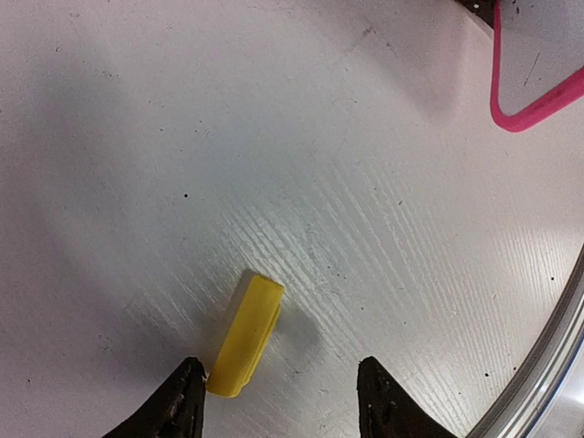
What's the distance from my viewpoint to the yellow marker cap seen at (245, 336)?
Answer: 10 centimeters.
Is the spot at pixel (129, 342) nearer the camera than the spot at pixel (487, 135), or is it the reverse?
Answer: The spot at pixel (129, 342).
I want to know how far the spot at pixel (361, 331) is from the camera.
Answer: 12 centimeters.
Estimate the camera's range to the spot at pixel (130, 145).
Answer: 9 centimeters.
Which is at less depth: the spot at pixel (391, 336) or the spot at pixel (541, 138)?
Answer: The spot at pixel (391, 336).
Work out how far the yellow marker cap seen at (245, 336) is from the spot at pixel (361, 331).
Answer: 5 centimeters.
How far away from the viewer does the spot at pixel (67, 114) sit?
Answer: 8 centimeters.
